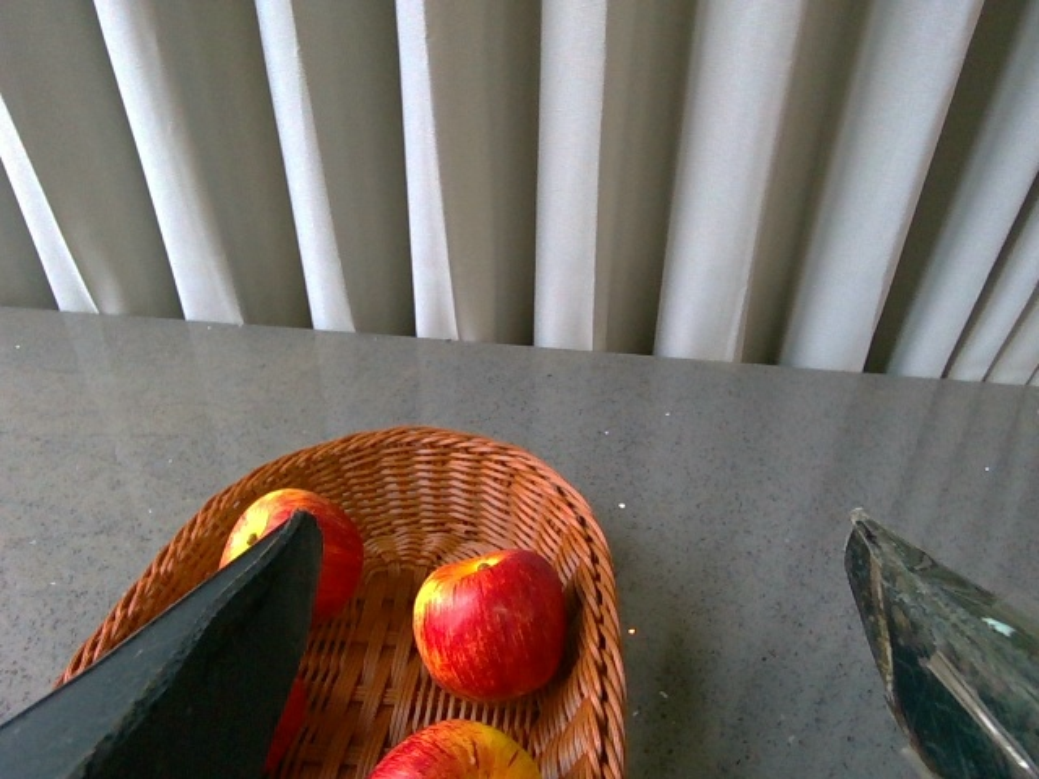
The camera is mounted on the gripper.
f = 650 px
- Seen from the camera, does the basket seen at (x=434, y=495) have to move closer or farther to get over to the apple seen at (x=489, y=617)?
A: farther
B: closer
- B
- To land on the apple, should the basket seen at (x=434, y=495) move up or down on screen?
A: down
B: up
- A
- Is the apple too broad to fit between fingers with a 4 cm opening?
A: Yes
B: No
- A
